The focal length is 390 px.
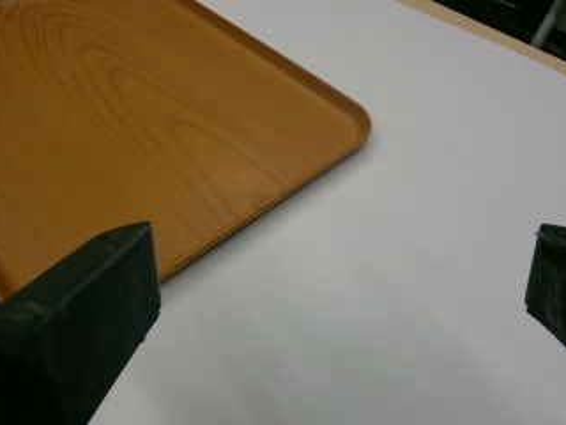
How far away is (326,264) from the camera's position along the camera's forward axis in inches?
8.99

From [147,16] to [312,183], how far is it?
0.278 metres

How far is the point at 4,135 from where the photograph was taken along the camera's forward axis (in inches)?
11.00

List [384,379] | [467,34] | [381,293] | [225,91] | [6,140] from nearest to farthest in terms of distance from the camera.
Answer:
[384,379] → [381,293] → [6,140] → [225,91] → [467,34]

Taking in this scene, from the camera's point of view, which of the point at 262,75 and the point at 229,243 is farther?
the point at 262,75

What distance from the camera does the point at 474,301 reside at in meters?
0.216

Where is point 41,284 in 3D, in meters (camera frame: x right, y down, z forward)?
(-0.040, 0.012, 0.066)

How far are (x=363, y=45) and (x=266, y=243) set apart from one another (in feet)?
0.885

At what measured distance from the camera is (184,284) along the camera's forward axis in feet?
0.709

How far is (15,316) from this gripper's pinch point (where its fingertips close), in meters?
0.077

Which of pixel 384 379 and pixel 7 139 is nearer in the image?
pixel 384 379

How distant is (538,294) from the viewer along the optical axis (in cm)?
8.4

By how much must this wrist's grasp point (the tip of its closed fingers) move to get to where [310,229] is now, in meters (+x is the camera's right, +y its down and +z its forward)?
(0.001, 0.002, 0.133)

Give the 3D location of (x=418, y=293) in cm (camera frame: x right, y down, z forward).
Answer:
(7.9, 4.7, 21.8)

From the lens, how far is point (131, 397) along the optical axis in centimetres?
17.8

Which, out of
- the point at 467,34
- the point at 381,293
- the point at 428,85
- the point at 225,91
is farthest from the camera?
the point at 467,34

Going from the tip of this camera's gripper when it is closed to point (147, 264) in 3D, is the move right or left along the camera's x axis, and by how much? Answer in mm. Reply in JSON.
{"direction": "left", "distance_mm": 47}

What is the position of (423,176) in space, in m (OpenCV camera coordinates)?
(0.105, -0.027, 0.279)

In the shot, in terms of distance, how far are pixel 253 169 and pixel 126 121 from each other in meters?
0.107

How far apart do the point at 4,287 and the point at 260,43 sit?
0.922 feet

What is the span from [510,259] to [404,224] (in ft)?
0.230

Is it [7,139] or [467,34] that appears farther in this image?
[467,34]

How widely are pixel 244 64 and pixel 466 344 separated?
0.951ft

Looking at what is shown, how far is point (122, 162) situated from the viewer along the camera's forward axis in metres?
0.268

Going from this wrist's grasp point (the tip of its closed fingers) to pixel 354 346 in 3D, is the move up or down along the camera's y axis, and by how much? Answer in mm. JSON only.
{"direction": "down", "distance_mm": 61}

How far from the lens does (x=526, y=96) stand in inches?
13.90

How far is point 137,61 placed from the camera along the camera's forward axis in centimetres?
34.7
